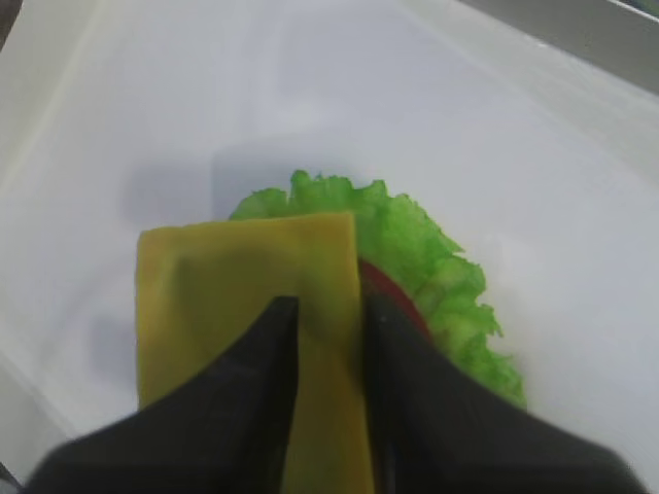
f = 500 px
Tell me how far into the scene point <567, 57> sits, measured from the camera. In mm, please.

161 millimetres

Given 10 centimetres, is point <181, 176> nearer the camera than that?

no

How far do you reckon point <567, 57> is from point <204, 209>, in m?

0.141 metres

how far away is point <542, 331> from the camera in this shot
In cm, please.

15.9 centimetres

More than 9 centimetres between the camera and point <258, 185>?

yes

